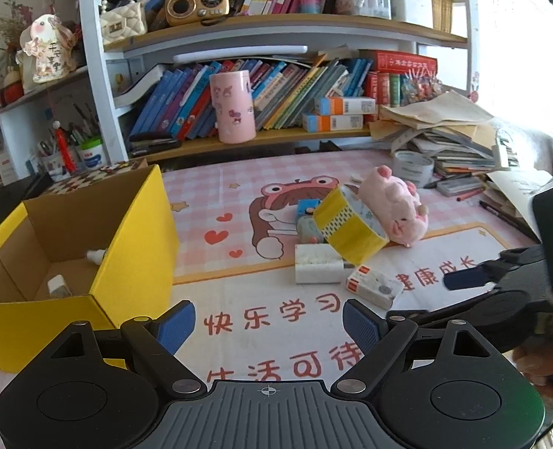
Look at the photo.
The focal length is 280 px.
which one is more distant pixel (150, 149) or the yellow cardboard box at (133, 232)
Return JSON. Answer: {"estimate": "pixel (150, 149)"}
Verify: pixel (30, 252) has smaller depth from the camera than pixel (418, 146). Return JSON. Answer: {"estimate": true}
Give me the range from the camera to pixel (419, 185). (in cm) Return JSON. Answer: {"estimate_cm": 45.7}
